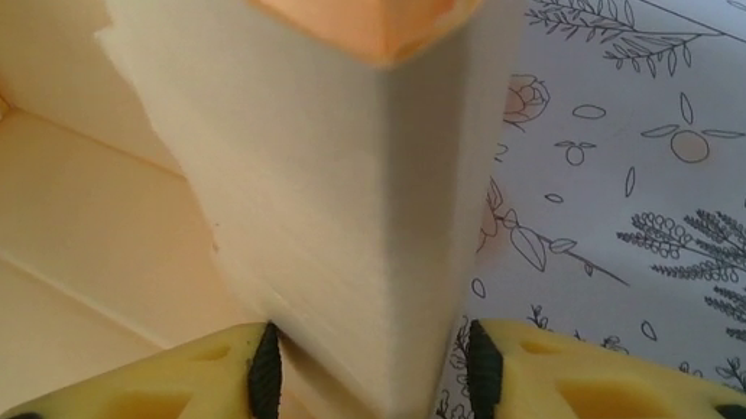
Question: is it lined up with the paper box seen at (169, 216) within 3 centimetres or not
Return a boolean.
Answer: false

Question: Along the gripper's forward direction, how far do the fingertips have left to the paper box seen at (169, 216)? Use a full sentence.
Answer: For the fingertips to be even with the paper box seen at (169, 216), the arm must advance 5.3 centimetres.

